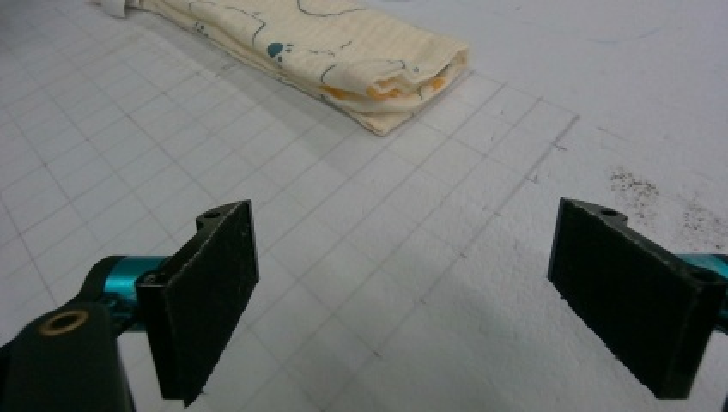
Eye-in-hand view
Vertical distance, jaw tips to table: 3.2 centimetres
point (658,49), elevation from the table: 0.0 centimetres
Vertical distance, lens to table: 12.7 centimetres
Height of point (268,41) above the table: 2.4 centimetres
